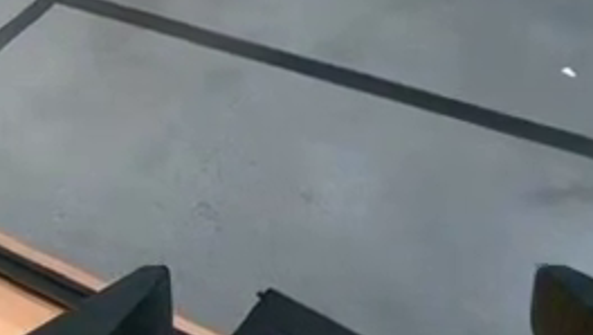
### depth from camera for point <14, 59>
218.5 cm

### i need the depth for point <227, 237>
171.0 cm

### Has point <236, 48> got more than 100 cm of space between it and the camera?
yes

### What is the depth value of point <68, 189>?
182.3 cm

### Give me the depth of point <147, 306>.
9.2 cm

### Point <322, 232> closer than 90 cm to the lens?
no

